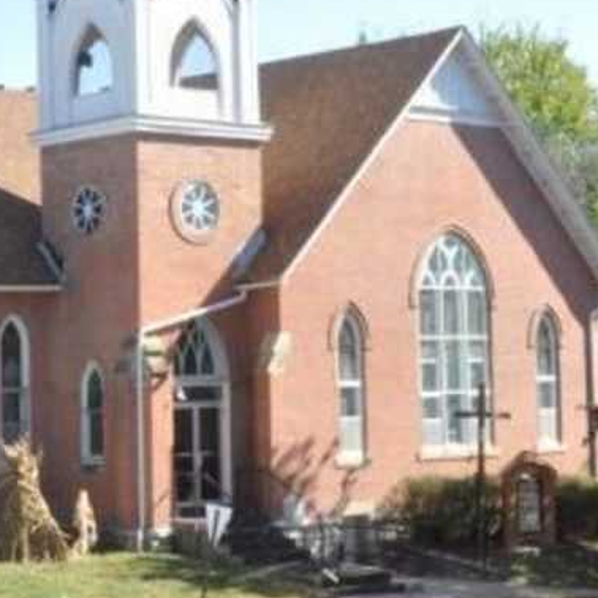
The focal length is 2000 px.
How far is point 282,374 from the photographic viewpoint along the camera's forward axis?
33896mm

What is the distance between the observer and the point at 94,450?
34.0 metres

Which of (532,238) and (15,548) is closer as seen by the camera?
(15,548)

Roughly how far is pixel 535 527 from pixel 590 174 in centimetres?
4539

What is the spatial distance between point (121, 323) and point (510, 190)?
30.0ft

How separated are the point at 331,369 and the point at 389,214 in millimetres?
3139

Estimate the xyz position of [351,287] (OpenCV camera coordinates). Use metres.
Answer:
(0.93, -0.21, 35.29)

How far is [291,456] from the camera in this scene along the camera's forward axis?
3408cm

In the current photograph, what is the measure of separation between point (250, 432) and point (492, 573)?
15.3 feet

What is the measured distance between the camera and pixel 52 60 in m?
34.6

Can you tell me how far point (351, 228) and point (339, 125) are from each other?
2.30 meters

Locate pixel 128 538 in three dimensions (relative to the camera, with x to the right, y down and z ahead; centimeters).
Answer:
(-277, 390, 3281)

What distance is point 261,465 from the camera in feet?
112

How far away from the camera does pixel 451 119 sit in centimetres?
3738

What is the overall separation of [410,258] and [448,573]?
232 inches

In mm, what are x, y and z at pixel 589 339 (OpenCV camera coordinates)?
(5713, 783, 40051)

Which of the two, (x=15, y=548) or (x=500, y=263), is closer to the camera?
(x=15, y=548)

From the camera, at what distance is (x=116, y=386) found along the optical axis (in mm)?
33277

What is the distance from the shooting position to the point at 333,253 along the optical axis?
34985 mm

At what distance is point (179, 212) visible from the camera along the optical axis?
3354 centimetres
